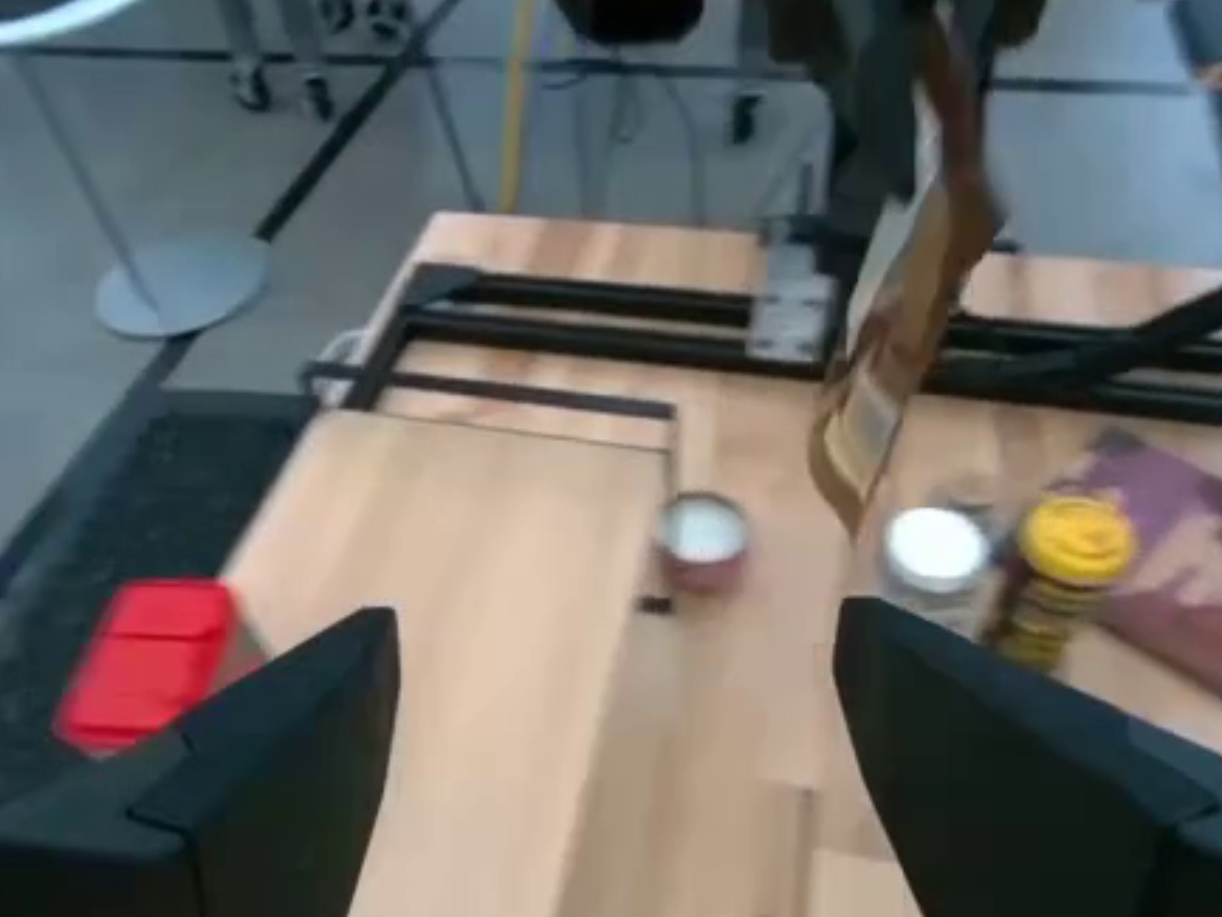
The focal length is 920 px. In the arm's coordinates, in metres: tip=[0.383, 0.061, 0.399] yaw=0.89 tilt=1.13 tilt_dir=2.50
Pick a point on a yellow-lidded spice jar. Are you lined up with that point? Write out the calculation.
Yellow-lidded spice jar: at (1079, 540)
Spot straight below the gripper: below the image
Error right in the image ≈ 0.232 m
Error up in the image ≈ 0.235 m
Image right, in the arm's axes = (cos(yaw), sin(yaw)) = (cos(0.89), sin(0.89)) = (0.629, 0.777)
Image up, in the arm's axes = (-sin(yaw), cos(yaw)) = (-0.777, 0.629)
Move = error right * image right + error up * image up = 0.232 * (0.629, 0.777) + 0.235 * (-0.777, 0.629) = (-0.037, 0.328) m
Target = tip + move = (0.383, 0.061) + (-0.037, 0.328) = (0.346, 0.389) m
Length of the move = sqrt((-0.037)^2 + 0.328^2) = 0.330 m
Lined up (within 0.02 m)? 0.330 >= 0.02, so no
